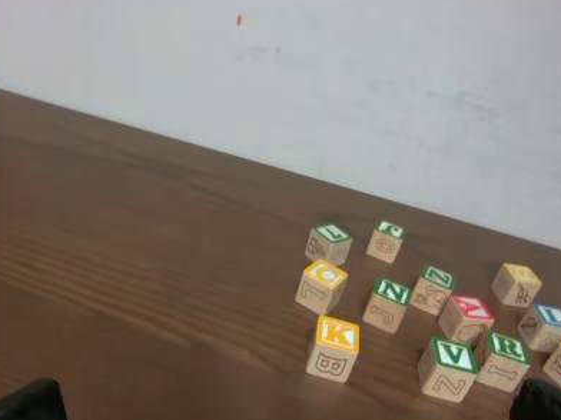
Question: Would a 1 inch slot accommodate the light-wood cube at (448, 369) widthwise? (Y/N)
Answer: N.

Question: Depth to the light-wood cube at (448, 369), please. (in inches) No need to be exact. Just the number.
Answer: 13

